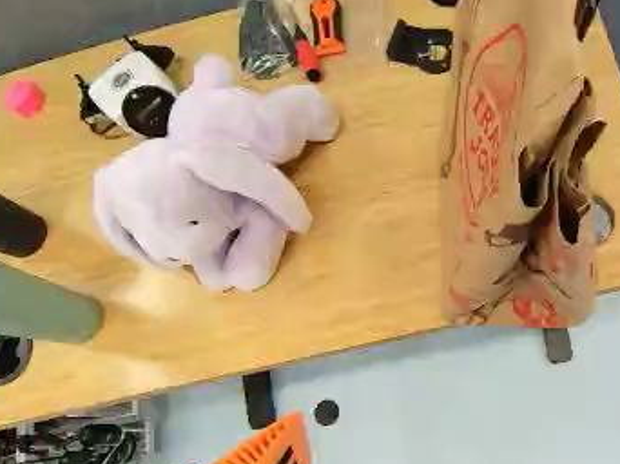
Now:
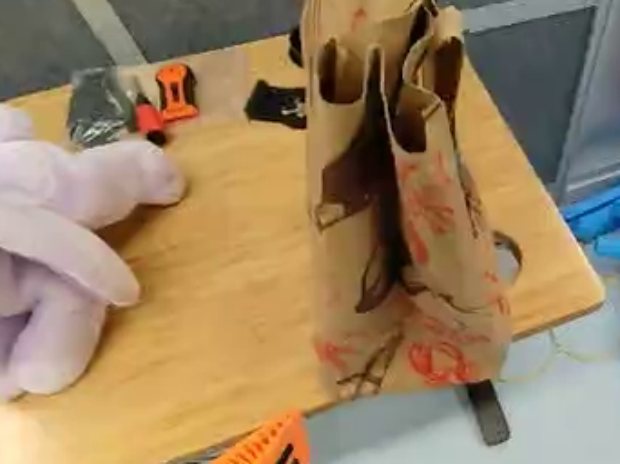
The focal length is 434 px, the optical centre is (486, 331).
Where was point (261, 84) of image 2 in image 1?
[400, 24]
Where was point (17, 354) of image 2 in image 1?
[229, 261]
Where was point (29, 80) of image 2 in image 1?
[199, 0]
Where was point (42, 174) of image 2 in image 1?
[243, 120]
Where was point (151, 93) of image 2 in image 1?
[305, 24]
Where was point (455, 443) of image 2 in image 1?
[524, 356]
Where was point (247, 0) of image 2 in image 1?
out of view
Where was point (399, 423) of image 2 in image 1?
[476, 331]
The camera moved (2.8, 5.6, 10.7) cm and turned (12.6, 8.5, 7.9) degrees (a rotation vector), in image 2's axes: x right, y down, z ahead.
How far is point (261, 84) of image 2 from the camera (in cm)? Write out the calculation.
Match in image 1: (400, 24)
Lens distortion: small
Corrected for the turn = (400, 24) rotated by (-12.6, -8.5, -7.9) degrees = (312, 157)
Parallax in y = 157 − 84 = 73 px
Pixels from centre = 157 − 331 = -174 px
Depth = (focal length × move down − pixels from centre × move ahead) / parallax = (434 × 5.6 − (-174) × 10.7) / 73 = (2430.4 − (-1861.8)) / 73 = 4292.2 / 73 = 58.8 cm
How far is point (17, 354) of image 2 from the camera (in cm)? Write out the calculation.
Match in image 1: (229, 261)
Lens distortion: too large to triangulate
Depth by eye ≈ 38.7 cm
